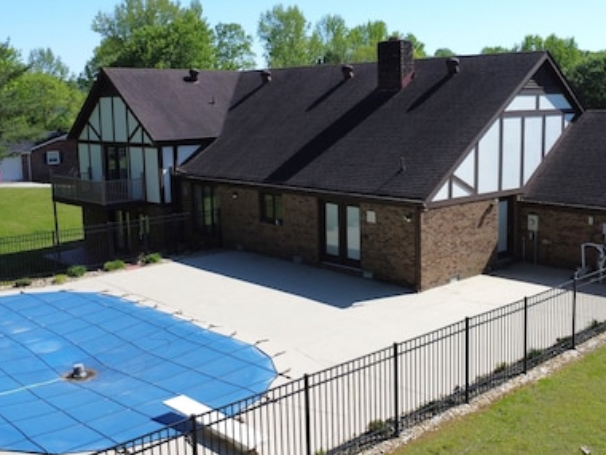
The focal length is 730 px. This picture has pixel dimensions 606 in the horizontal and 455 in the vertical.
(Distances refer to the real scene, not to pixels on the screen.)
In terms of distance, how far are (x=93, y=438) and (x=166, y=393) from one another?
77.5 inches

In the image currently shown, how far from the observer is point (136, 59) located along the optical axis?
2491 inches

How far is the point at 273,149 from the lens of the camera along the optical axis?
84.8ft

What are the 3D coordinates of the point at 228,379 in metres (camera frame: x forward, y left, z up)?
(14.47, 1.43, -2.95)

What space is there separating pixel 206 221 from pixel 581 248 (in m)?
13.5

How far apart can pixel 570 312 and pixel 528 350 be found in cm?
303

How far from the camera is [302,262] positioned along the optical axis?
23729mm

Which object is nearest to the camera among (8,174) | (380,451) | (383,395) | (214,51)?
(380,451)

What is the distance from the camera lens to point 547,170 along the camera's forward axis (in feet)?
75.3

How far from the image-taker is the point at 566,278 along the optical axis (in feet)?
68.4

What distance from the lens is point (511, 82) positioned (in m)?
21.9

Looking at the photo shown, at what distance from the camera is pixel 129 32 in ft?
256

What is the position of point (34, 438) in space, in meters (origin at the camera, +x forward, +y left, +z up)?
(12.37, 4.36, -3.42)

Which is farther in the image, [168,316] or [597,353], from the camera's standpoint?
[168,316]

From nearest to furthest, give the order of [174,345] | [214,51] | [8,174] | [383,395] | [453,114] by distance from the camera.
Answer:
[383,395]
[174,345]
[453,114]
[8,174]
[214,51]

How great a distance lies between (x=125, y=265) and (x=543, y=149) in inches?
564

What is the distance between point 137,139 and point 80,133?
4990 millimetres

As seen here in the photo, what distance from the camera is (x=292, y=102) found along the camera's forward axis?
28316 mm

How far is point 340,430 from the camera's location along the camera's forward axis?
11.8 metres

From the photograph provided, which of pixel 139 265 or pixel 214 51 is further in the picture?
pixel 214 51

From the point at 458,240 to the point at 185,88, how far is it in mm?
14553

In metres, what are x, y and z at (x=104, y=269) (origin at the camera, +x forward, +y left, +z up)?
(24.29, 6.41, -1.33)

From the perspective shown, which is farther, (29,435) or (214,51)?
(214,51)
